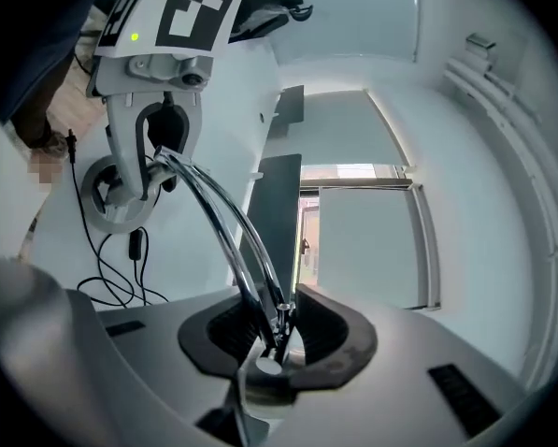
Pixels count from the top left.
> From the camera, how far is the spot at x=324, y=180 (inches)? Reply in plain English.
35.7 in or so.
> Please report the distance between the lens and the spot at x=258, y=221. [inches] Reply in plain English.
It's 24.2 in away.
> I'm trying to figure out how much farther back the spot at x=387, y=196 is than the spot at x=182, y=261. Any idea (inches)? Reply in plain English.
Something like 14.6 in.
> Tell me how far into the scene the spot at x=322, y=246 sits, measured from the camera. [inches] Reply in plain English.
Roughly 29.3 in.
> the spot at x=283, y=143 further from lens than the spot at x=356, y=202
Yep.
> How far is the spot at x=322, y=246 to the spot at x=324, y=180 (inches)? Reply in plain English.
The distance is about 17.8 in.
